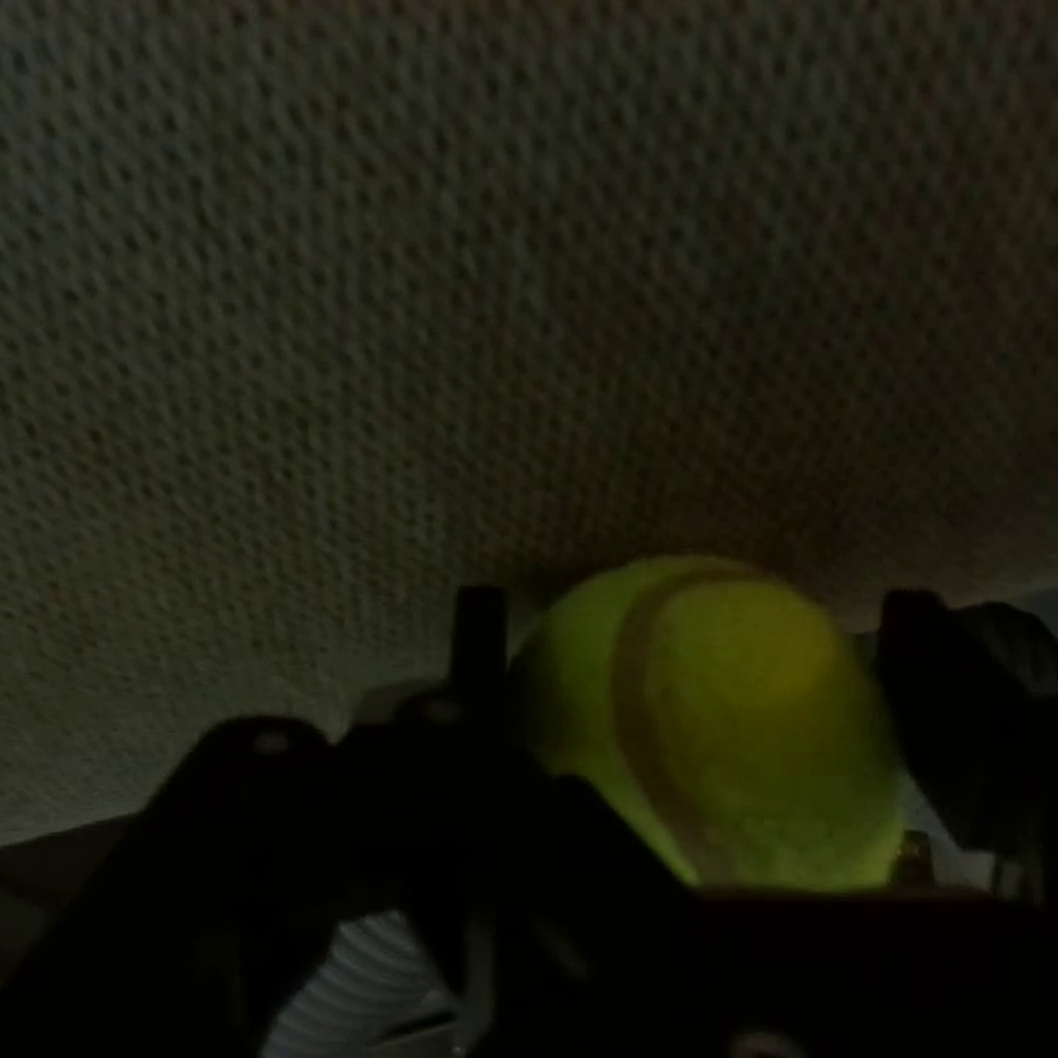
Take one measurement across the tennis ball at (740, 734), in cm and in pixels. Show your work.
Real size ≈ 5.8 cm
Opposite edges: (569, 592), (895, 862)
Size in pixels = √((895 − 569)² + (862 − 592)²) = 423 px
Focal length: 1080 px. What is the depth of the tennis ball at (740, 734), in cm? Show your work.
Depth = focal length × real size / size in pixels = 1080 × 5.8 / 423 = 14.8 cm
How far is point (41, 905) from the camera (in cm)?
95.0
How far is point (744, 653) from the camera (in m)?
0.147
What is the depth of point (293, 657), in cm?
18.1
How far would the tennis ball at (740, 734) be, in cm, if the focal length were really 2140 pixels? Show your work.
Depth = focal length × real size / size in pixels = 2140 × 5.8 / 423 = 29.3 cm
